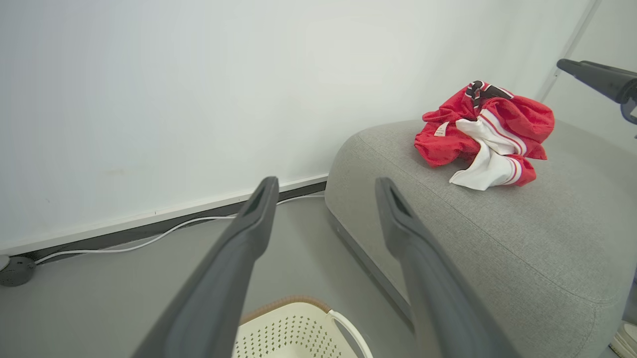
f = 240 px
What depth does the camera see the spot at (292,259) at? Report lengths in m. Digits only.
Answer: 0.598
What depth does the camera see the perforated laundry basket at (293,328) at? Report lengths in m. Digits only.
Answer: 0.410
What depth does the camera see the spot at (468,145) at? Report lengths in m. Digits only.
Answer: 0.392
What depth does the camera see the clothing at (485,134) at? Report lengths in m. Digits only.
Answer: 0.382
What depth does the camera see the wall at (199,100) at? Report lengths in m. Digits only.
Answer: 0.474
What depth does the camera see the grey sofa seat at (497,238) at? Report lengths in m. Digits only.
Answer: 0.335
